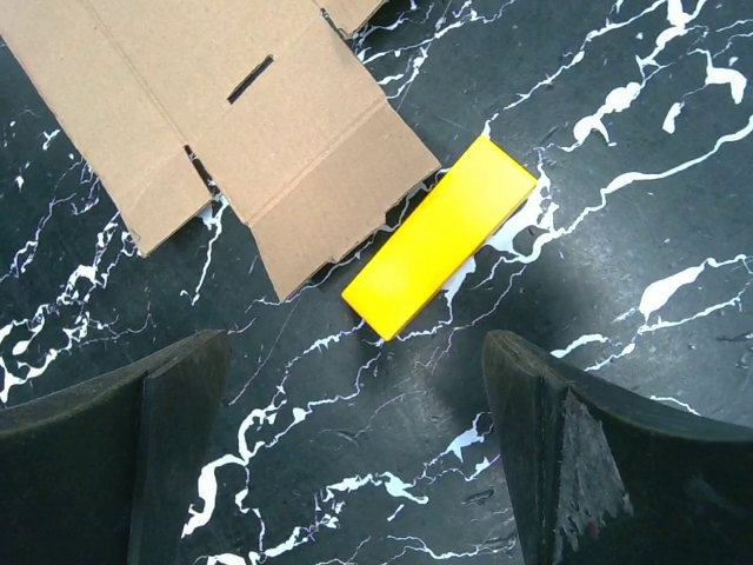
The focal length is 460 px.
If the camera rolled a half turn around its lens axis, which side of the image would the cardboard at pixel (252, 85) be on, left or right?
right
After exchanging the two side halves of this picture, would the right half contain the part of the cardboard at pixel (252, 85)?
yes
